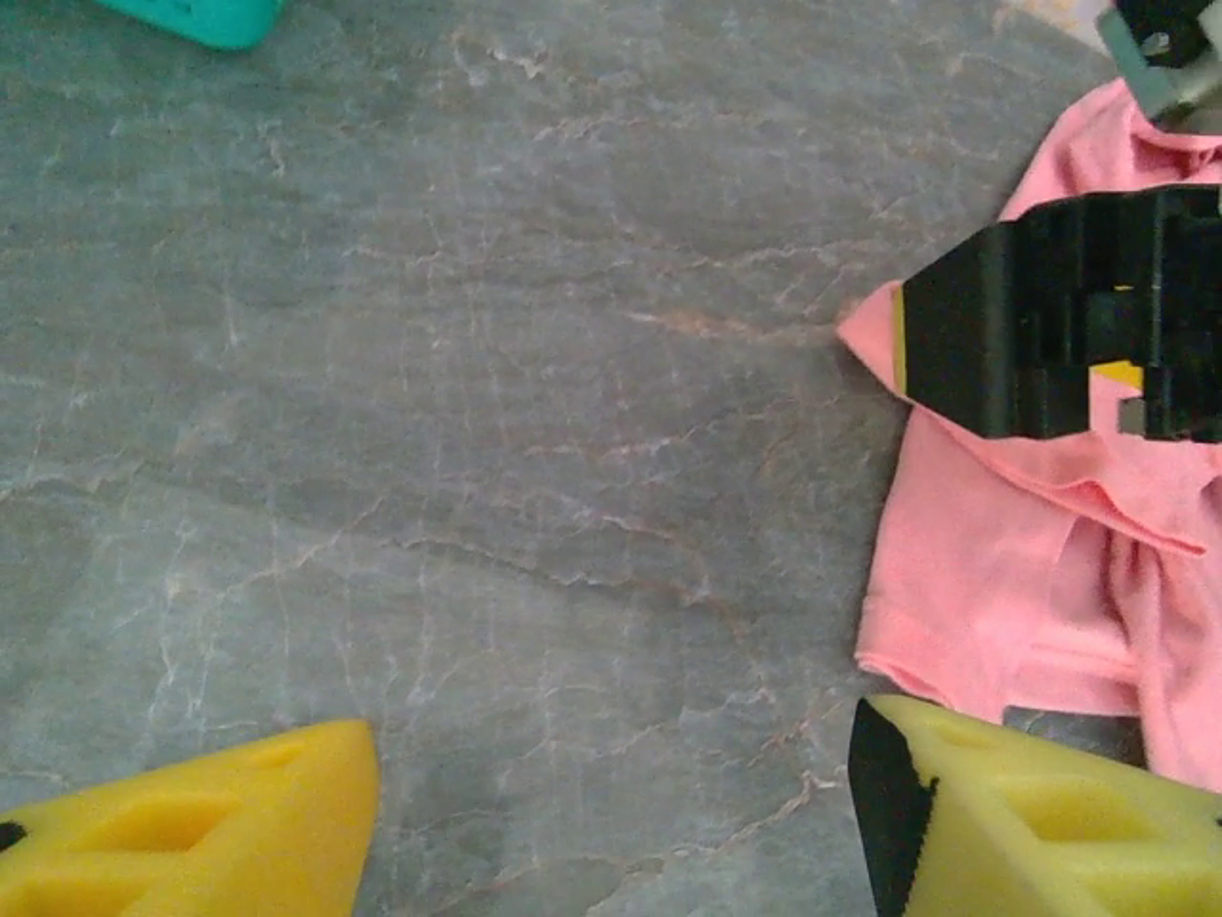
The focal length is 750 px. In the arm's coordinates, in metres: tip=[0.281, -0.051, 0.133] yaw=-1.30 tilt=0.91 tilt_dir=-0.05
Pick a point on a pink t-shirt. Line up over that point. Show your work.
Pink t-shirt: at (993, 593)
Spot straight below the gripper: (446, 757)
Gap right in the image ~ 0.198 m
Gap up in the image ~ 0.056 m
Image right, in the arm's axes = (cos(yaw), sin(yaw)) = (cos(-1.30), sin(-1.30)) = (0.267, -0.964)
Image up, in the arm's axes = (-sin(yaw), cos(yaw)) = (0.964, 0.267)
Move = gap right * image right + gap up * image up = 0.198 * (0.267, -0.964) + 0.056 * (0.964, 0.267) = (0.107, -0.176) m
New position = tip + move = (0.281, -0.051) + (0.107, -0.176) = (0.388, -0.227) m
Length of the move = sqrt(0.107**2 + (-0.176)**2) = 0.206 m
Already lined up (within 0.02 m)? 0.206 >= 0.02, so no
